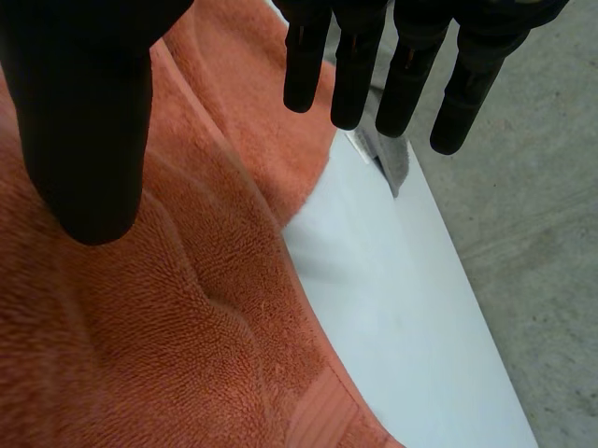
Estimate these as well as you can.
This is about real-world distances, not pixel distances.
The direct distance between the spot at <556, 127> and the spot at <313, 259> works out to 45.2 cm.
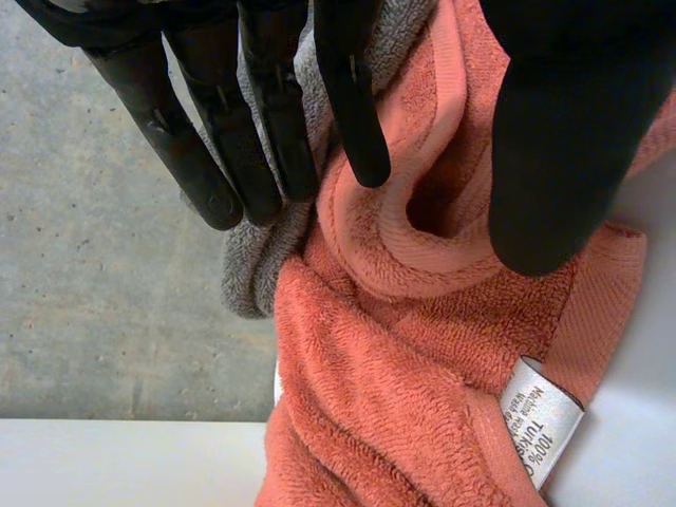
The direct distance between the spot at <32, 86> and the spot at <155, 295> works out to 22.5 cm.
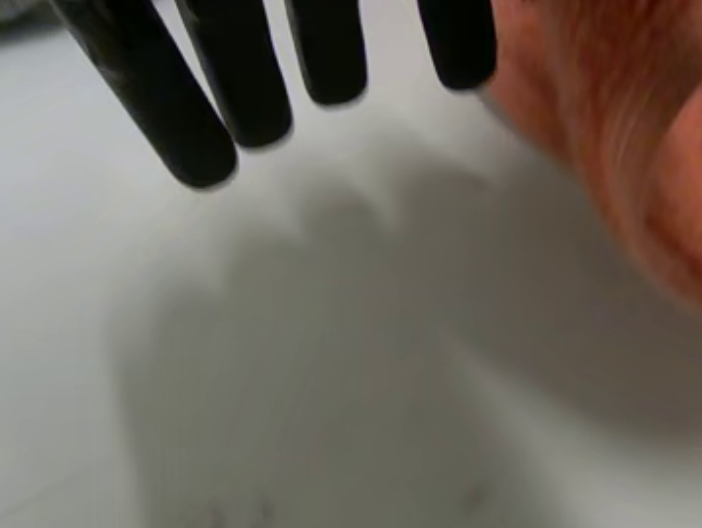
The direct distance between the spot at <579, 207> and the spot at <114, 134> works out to 16.5 cm.
